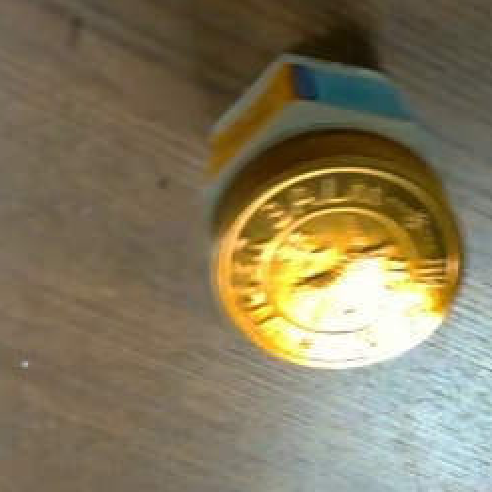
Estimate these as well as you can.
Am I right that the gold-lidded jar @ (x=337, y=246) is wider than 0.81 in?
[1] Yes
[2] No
1
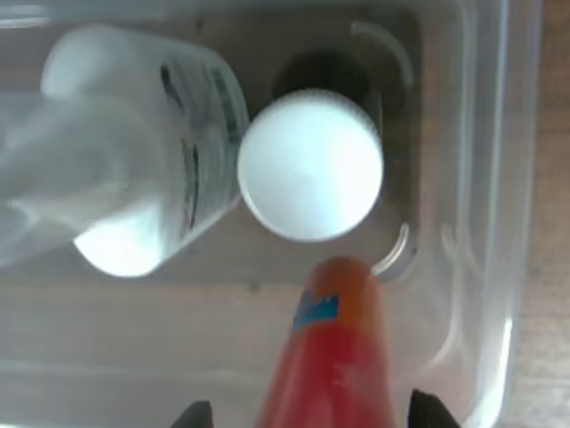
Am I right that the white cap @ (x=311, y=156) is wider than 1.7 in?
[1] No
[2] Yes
1
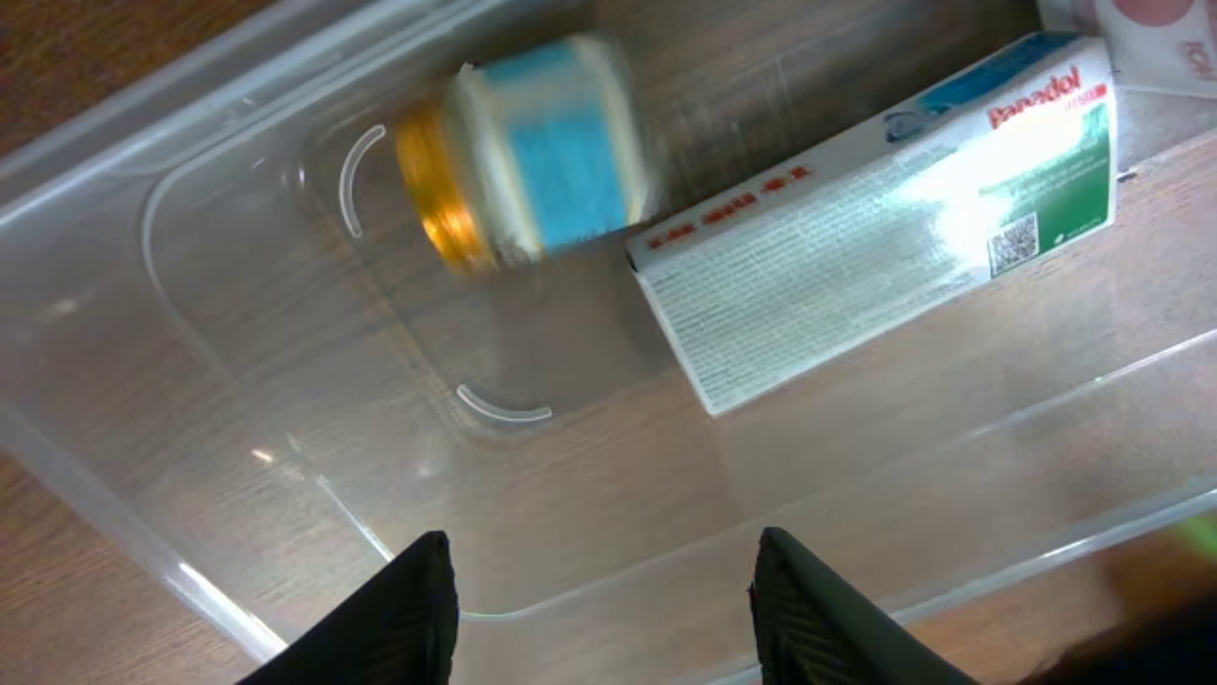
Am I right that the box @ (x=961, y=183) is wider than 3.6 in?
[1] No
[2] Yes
1
